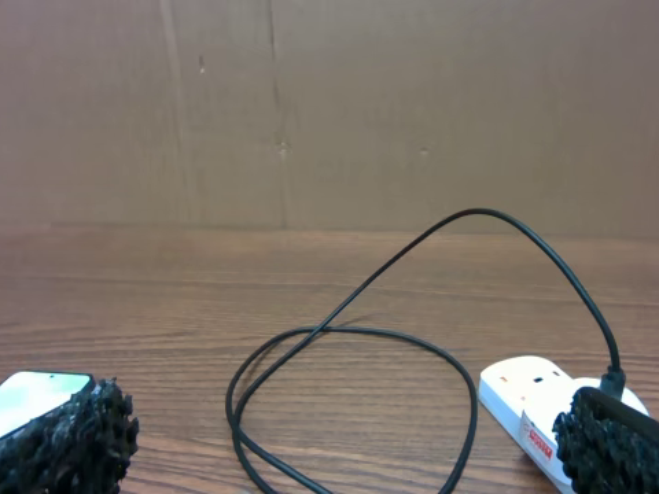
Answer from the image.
* **distance from fingertips to the phone at pixel <33, 391> (inches):** 14.5
